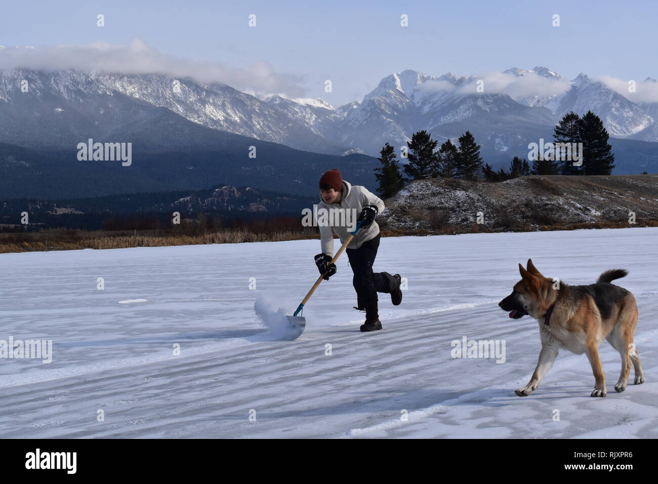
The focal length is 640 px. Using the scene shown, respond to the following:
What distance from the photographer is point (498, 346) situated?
6.26 meters

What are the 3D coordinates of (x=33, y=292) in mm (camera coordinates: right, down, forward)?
(-6208, 1059, 13445)

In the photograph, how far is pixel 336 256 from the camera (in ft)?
25.5

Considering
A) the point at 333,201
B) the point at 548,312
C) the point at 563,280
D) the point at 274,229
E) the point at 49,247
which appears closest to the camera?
the point at 548,312

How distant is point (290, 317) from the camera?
7.39 meters

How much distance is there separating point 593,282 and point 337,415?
909 centimetres

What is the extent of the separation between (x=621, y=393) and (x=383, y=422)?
178 cm

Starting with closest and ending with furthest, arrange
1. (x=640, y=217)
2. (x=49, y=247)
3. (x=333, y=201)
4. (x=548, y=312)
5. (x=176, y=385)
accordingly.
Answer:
(x=548, y=312)
(x=176, y=385)
(x=333, y=201)
(x=49, y=247)
(x=640, y=217)

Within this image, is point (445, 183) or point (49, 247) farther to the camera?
point (445, 183)

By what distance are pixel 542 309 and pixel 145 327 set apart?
5.74 m

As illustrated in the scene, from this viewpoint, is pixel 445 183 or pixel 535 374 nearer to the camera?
pixel 535 374

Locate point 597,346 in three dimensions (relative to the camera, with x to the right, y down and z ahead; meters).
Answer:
(1.84, 0.72, 4.40)

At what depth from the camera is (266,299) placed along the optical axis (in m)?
8.17

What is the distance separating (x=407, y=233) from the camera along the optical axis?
2094 inches

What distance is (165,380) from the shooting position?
17.7 feet

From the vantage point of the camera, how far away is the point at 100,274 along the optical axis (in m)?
17.9

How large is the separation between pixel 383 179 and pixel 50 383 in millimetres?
73306

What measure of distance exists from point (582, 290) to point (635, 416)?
3.00ft

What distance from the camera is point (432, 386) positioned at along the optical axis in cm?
484

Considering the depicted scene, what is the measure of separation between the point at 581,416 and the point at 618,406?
14.0 inches

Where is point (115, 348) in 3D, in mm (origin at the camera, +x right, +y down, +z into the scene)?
(-2366, 1179, 7078)

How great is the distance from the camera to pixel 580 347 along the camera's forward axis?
4.34 metres

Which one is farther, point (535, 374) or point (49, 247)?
point (49, 247)
